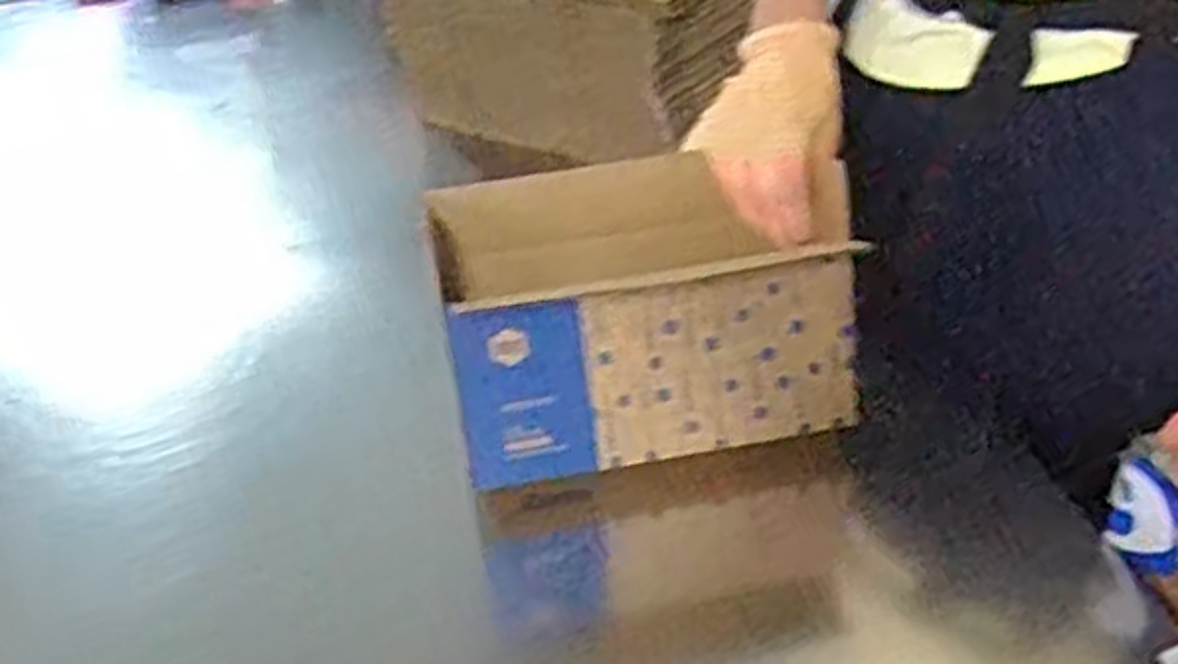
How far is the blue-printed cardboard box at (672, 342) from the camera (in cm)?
75.7
